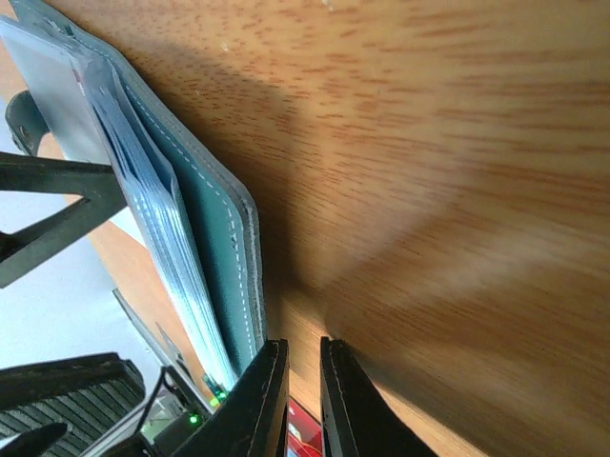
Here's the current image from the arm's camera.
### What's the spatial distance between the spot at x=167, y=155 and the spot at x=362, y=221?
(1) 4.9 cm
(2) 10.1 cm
1

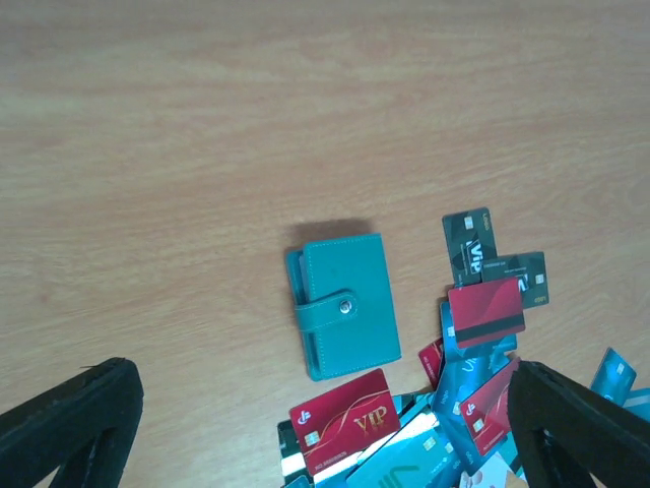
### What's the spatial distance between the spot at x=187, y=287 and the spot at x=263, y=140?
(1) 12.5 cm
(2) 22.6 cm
1

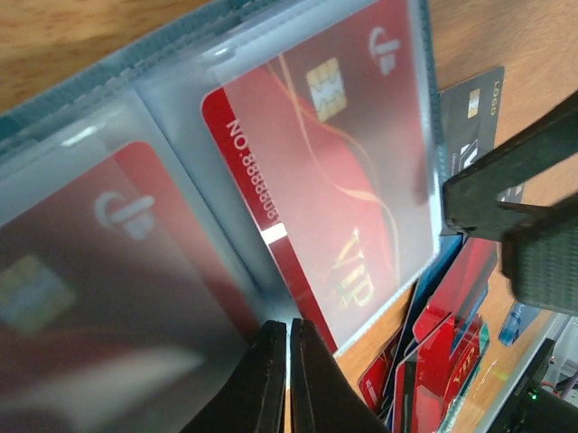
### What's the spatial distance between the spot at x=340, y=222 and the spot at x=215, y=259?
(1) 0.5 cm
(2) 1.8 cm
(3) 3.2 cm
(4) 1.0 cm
3

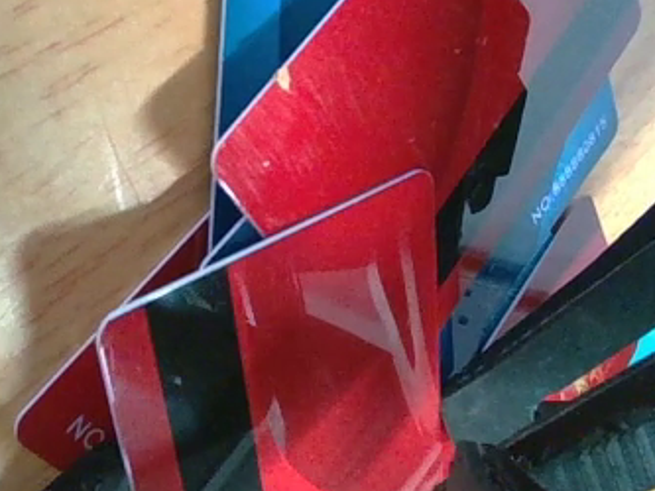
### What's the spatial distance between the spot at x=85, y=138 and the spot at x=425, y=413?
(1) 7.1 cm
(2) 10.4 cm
1

